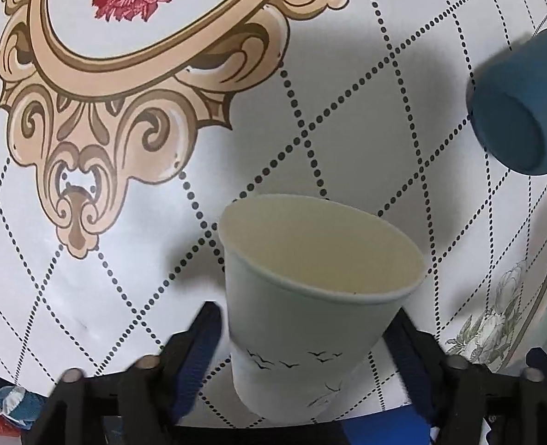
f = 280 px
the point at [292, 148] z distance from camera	14.4 centimeters
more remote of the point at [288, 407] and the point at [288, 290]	The point at [288, 407]
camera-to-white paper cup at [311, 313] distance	7.2 centimeters
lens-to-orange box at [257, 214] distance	Not in view
